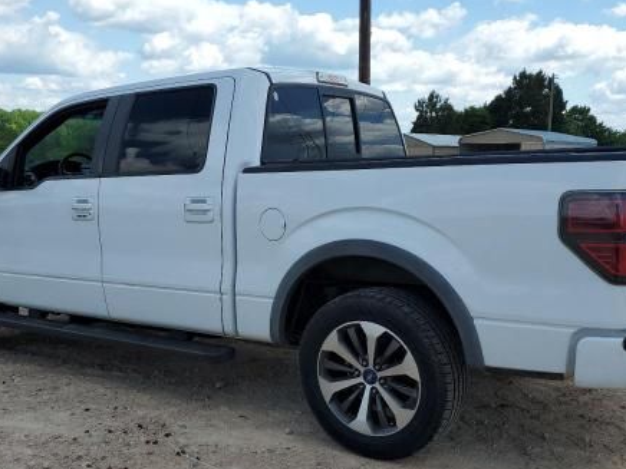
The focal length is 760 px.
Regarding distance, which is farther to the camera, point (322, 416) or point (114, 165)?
point (114, 165)

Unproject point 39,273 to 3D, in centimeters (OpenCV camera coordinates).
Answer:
(-190, 27, 522)

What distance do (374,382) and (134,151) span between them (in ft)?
7.04

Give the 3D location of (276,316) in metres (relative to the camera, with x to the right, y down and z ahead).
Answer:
(-0.20, 0.44, 4.06)

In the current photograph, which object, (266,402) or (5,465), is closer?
(5,465)

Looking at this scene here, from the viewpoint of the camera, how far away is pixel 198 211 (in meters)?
4.28

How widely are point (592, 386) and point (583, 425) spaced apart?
1218 millimetres

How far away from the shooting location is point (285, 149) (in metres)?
4.43

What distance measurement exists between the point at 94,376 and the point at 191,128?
2017mm

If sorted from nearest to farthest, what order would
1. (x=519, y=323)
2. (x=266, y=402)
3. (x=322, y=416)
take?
(x=519, y=323)
(x=322, y=416)
(x=266, y=402)

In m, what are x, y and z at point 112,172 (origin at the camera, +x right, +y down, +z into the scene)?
(-1.27, -0.39, 4.79)

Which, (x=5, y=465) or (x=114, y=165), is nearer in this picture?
(x=5, y=465)

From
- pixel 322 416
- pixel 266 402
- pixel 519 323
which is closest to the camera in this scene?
pixel 519 323

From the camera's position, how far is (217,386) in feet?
16.7

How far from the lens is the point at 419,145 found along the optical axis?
5632 cm

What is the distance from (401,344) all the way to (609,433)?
56.9 inches

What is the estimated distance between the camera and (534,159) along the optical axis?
10.6 feet

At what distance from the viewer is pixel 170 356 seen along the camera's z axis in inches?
229

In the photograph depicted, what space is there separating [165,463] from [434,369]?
1433 millimetres

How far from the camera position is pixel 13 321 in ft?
17.4

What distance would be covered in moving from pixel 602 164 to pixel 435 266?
33.4 inches

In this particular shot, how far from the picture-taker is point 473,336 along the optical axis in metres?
3.45

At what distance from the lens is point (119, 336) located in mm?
4786
